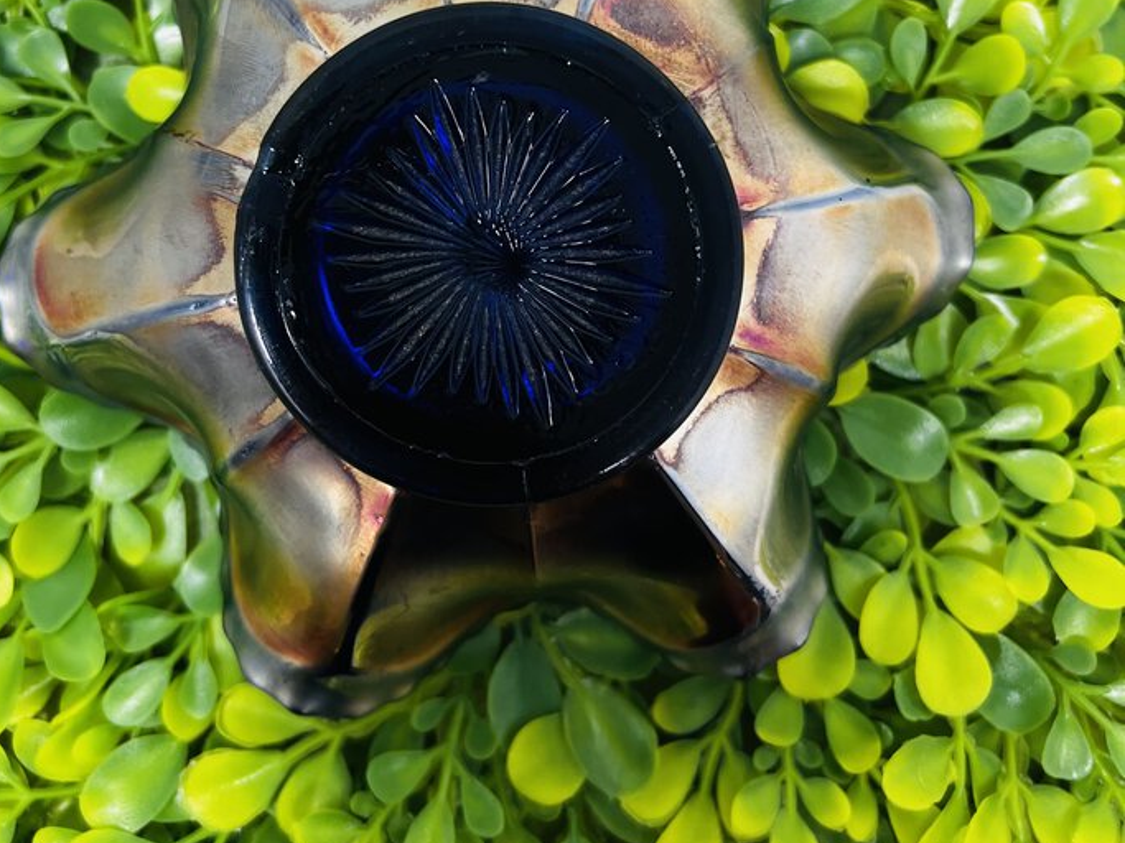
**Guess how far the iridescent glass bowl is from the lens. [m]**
0.259 m

